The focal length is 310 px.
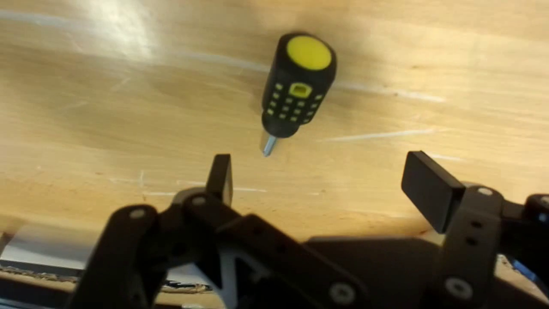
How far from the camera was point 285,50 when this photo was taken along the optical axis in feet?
0.559

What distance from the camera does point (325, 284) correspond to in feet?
0.232

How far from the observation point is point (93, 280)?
0.251ft

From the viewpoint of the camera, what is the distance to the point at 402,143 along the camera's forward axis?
0.248 meters

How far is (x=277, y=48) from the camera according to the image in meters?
0.177

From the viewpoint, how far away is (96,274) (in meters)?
0.078

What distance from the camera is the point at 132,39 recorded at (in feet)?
0.651

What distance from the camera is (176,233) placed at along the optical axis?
0.102 m

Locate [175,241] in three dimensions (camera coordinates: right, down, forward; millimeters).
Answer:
(-32, 28, 101)

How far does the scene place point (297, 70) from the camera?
16.7cm
